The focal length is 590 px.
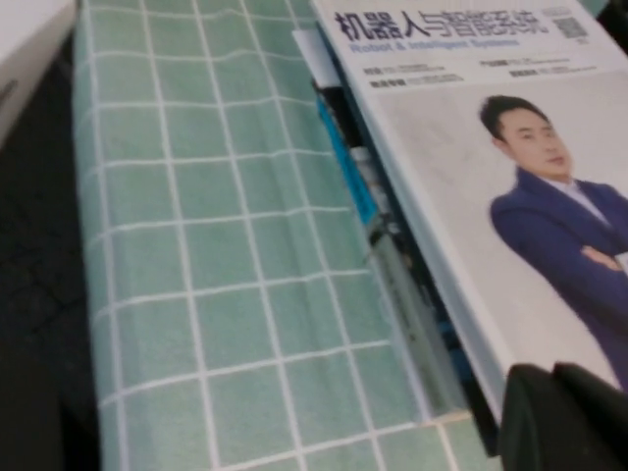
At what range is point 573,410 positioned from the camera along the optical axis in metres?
0.093

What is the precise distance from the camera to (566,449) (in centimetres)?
8.1

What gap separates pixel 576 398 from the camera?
9.7 centimetres

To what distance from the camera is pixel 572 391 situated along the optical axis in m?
0.099
